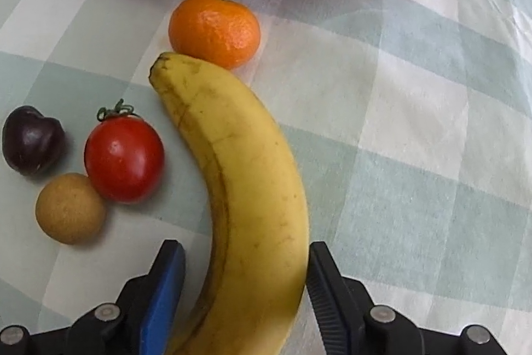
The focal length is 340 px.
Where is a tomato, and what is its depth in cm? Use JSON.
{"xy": [122, 149], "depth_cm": 10.8}
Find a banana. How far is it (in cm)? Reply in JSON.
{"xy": [235, 332], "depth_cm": 9.5}
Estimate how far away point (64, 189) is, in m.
0.109
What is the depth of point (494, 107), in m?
0.145
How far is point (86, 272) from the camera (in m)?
0.122
